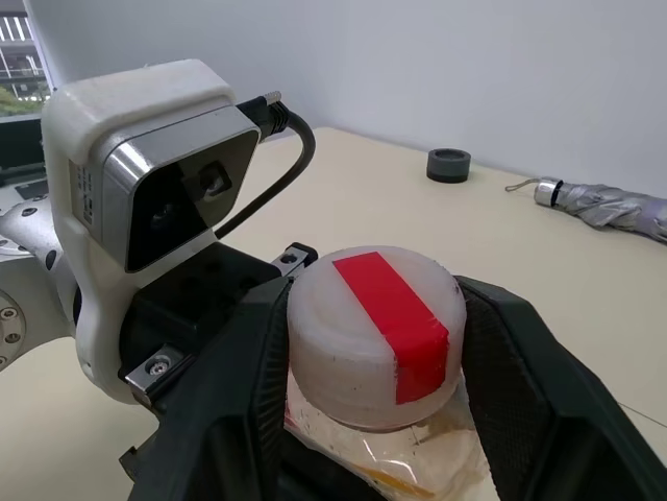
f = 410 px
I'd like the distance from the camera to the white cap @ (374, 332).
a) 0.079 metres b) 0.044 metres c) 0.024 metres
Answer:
a)
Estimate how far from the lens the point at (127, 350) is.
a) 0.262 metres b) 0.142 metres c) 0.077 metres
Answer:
b)
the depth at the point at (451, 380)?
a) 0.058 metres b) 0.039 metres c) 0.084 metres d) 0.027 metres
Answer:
c)
